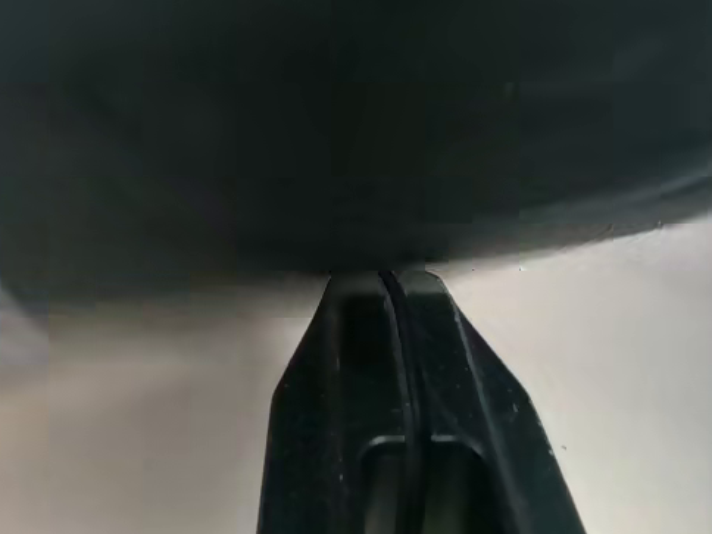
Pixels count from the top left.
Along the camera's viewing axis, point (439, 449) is 6.2 centimetres out.
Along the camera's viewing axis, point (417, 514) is 6.5 centimetres out.
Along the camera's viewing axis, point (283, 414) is 6.5 centimetres out.
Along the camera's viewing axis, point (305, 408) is 6.5 centimetres out.
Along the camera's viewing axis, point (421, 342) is 7.2 centimetres out.
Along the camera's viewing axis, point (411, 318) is 7.6 centimetres out.
